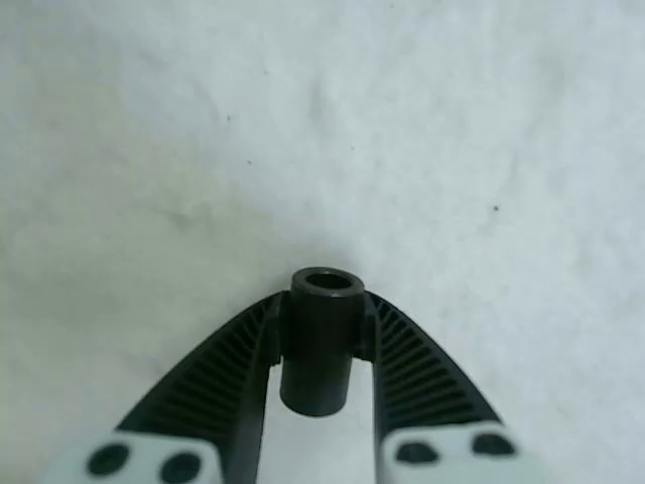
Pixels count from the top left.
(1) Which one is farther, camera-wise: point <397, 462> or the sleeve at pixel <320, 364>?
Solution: The sleeve at pixel <320, 364>.
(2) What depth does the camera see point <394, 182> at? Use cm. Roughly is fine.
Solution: About 12 cm.
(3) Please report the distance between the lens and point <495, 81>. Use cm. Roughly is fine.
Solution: About 11 cm.
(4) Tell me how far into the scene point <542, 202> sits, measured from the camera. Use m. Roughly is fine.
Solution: About 0.12 m.
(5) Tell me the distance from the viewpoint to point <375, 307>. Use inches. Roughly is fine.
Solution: About 5 in.
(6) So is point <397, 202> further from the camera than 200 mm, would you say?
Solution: No.
